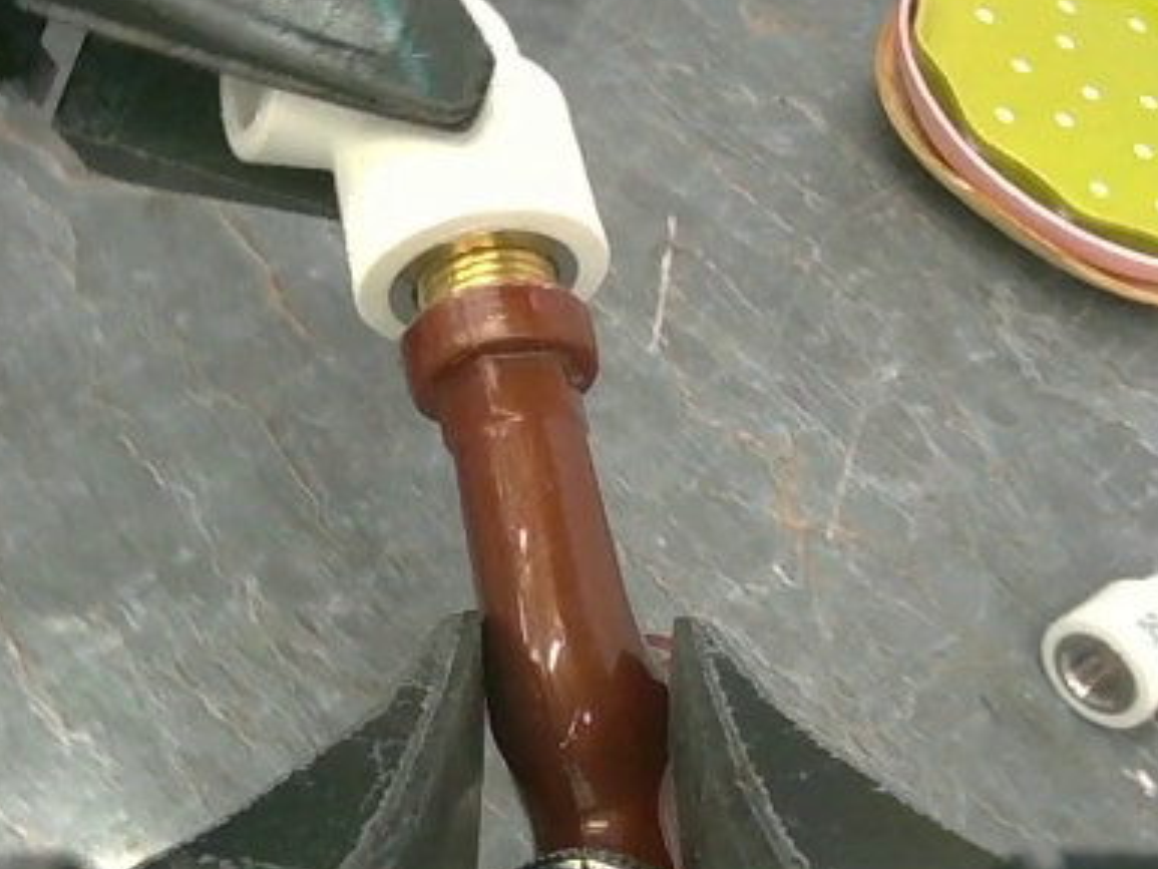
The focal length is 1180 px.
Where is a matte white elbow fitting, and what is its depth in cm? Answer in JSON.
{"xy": [467, 169], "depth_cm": 15.9}
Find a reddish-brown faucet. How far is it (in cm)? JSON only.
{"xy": [521, 470], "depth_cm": 15.0}
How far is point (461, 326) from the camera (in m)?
0.156
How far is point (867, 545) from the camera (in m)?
0.386
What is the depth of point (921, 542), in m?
0.391
